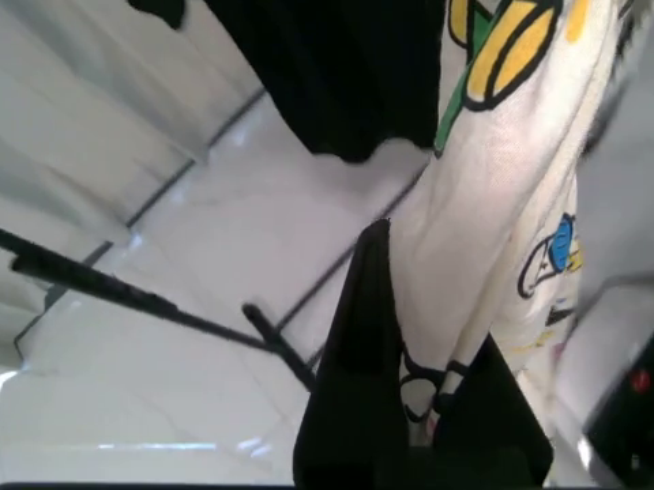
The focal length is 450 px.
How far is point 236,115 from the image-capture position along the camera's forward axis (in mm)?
1613

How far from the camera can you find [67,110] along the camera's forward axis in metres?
1.25

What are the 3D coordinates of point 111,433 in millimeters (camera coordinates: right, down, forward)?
(-621, 547, 1311)

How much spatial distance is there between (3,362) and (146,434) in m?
0.62

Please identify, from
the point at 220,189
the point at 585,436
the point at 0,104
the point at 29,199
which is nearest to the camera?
the point at 585,436

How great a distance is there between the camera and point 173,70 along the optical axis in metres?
1.38

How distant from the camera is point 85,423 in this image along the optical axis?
4.452 feet

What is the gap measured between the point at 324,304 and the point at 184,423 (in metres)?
0.51

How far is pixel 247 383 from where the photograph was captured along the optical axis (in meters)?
1.21

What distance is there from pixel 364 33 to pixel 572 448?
738mm

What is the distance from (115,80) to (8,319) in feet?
2.88

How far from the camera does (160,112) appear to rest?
1420 millimetres

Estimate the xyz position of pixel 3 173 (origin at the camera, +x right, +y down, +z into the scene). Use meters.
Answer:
(-0.867, -0.193, 1.241)

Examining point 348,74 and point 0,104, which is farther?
point 0,104

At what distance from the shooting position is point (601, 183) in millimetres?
1052

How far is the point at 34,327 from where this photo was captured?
62.47 inches

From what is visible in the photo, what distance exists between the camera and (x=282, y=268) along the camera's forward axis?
131.6 cm

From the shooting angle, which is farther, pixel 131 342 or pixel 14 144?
pixel 131 342

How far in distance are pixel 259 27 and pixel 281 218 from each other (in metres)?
0.74

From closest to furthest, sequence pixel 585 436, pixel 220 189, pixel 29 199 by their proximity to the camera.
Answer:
pixel 585 436 < pixel 29 199 < pixel 220 189

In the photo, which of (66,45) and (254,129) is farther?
(254,129)

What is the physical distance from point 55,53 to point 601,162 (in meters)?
1.41

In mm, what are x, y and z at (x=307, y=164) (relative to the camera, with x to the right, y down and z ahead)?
(-59, -261, 1438)
